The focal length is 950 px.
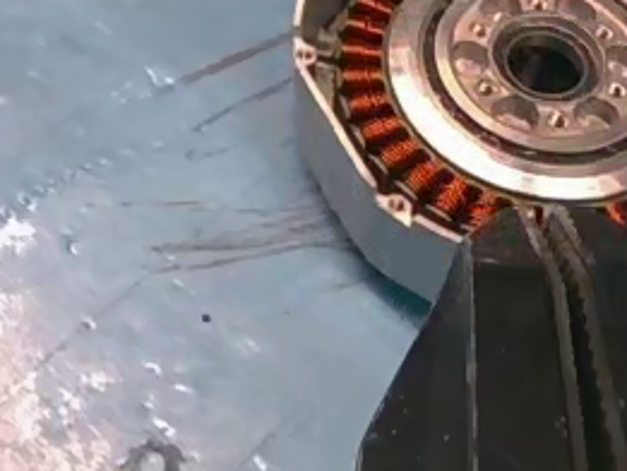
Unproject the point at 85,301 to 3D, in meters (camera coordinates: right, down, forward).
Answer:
(-0.041, 0.012, 0.184)

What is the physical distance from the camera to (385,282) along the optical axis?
0.190 meters

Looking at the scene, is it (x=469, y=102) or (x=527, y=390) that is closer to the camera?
(x=527, y=390)

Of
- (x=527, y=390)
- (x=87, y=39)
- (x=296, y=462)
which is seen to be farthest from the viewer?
(x=87, y=39)

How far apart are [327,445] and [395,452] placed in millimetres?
108

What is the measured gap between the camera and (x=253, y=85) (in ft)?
0.689

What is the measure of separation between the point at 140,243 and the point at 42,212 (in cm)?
2.0

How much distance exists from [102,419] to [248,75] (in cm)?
7.9

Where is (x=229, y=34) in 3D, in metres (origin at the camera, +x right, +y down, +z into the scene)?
(-0.019, -0.046, 0.216)

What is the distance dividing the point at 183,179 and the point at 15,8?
0.058 meters

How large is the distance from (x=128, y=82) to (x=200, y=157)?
0.079 feet

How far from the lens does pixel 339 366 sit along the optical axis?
0.181 meters

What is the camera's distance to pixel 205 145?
201mm

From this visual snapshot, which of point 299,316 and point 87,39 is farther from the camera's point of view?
point 87,39

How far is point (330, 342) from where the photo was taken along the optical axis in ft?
0.602

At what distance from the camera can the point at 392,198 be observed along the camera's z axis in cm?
16.3

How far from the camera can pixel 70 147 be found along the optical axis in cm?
19.8

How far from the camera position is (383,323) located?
7.30 inches

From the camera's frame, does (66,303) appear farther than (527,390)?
Yes

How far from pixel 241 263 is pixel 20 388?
0.045 m

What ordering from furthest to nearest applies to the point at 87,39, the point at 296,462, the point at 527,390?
the point at 87,39
the point at 296,462
the point at 527,390

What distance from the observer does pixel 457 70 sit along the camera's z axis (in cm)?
18.0

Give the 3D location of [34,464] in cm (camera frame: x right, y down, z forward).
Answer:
(-4.6, 3.8, 16.9)
